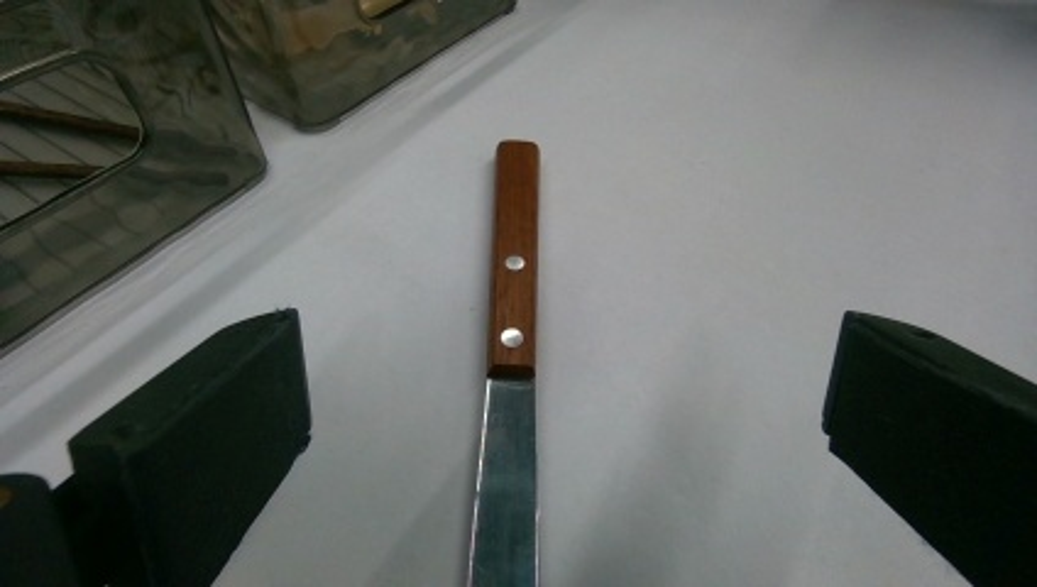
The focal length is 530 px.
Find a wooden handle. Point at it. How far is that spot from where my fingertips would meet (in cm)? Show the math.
Where the fingertips would meet: at (563, 328), depth ≈ 11.4 cm
Wooden handle: at (512, 292), depth ≈ 15.5 cm
Forward = object depth − fingertip depth = 15.5 − 11.4 = 4.1 cm
Right of the fingertips ≈ -1.1 cm
Down from the fingertips ≈ -0.8 cm
Straight-line distance = √(forward² + right² + down²) = √(4.1² + (-1.1)² + (-0.8)²) = 4.3 cm
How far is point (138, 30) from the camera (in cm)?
13.8
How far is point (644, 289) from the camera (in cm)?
17.0
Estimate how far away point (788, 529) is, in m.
0.126
